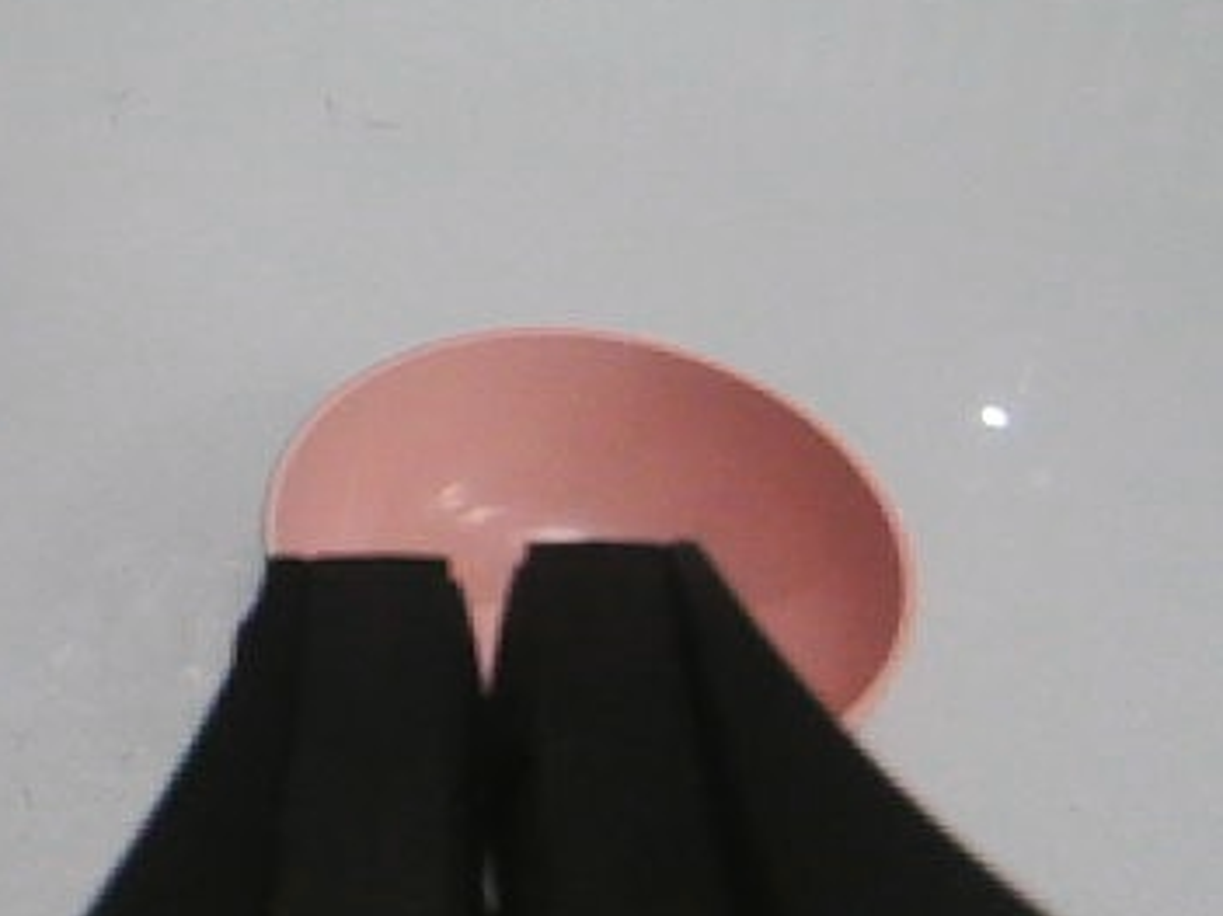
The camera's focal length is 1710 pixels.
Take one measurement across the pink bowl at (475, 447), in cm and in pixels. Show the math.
Actual size ≈ 13.2 cm
Opposite edges: (284, 460), (905, 551)
Size in pixels = sqrt((905 - 284)^2 + (551 - 460)^2) = 628 px
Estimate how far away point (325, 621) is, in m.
0.096
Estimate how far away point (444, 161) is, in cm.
58.1
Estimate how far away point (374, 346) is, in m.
0.492
